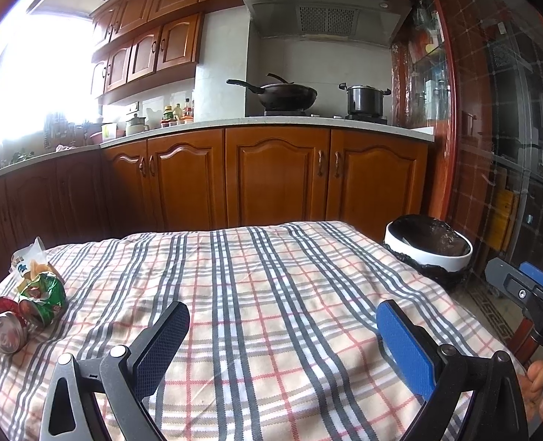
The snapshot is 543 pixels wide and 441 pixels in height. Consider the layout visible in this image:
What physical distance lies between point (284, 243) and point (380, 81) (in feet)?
4.655

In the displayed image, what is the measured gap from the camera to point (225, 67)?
1106 millimetres

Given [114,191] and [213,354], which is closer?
[213,354]

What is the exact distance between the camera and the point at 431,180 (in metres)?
0.892

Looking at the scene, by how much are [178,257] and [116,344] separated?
0.203 m

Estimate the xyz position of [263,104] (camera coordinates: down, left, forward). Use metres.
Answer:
(-0.609, 0.047, 1.087)

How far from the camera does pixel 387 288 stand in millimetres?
280

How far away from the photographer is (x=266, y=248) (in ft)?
1.322

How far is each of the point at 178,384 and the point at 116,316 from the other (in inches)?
5.17

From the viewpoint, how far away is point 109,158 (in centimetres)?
108.4

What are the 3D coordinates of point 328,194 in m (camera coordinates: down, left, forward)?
(-0.111, -0.241, 0.949)

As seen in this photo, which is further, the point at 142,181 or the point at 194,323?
the point at 142,181

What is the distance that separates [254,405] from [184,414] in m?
0.057

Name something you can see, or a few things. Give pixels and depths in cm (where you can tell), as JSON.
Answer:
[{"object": "pale snack bag", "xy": [30, 261]}, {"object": "plaid-covered table", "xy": [264, 279], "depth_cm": 31.1}, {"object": "wok", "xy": [279, 93], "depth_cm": 100.9}, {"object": "black liner", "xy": [427, 248]}, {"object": "pot", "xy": [364, 99], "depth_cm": 97.6}, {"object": "crumpled green wrapper", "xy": [44, 298]}]

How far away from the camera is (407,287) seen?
27.1 cm

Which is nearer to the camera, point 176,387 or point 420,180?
point 176,387

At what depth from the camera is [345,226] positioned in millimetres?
492

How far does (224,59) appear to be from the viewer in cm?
108.9
